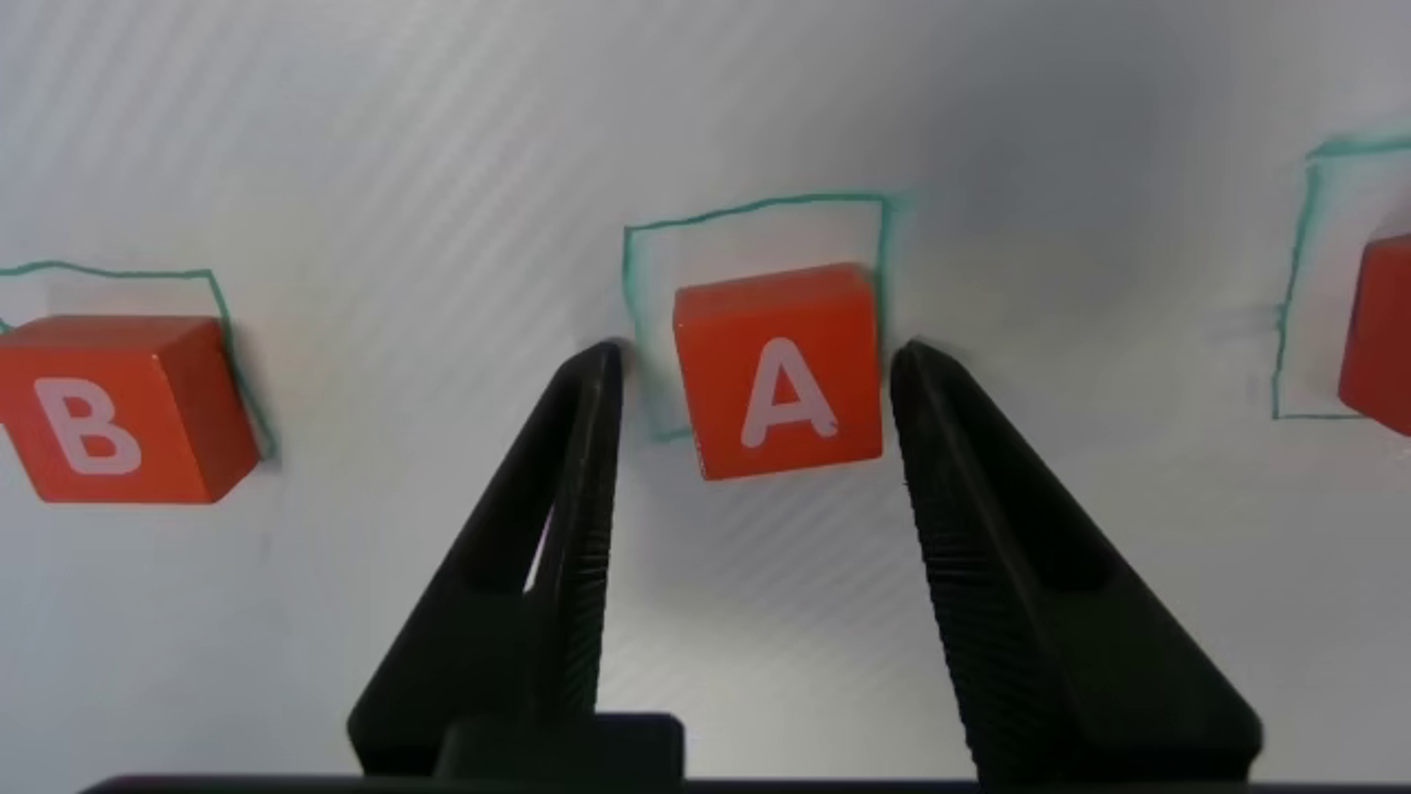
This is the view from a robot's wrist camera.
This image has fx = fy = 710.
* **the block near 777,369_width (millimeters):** 29
